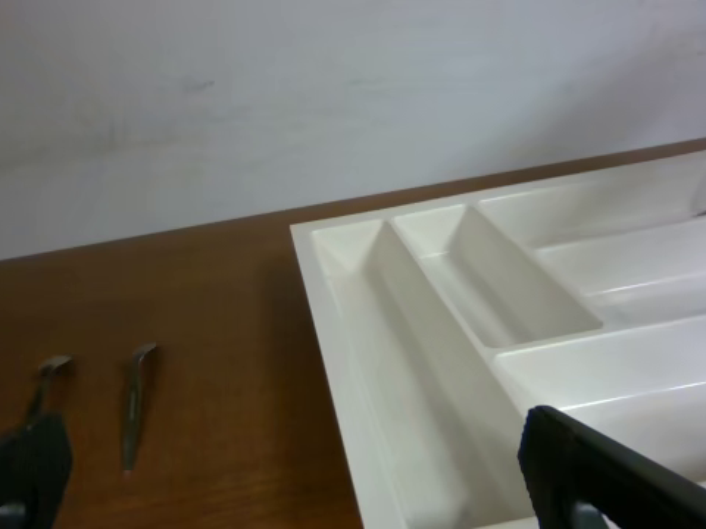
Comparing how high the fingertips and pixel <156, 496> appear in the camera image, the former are higher.
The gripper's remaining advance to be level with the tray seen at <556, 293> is 8.4 in.
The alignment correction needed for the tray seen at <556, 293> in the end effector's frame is 7.0 in right and 3.5 in down.
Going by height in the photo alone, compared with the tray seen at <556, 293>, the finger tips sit lower.
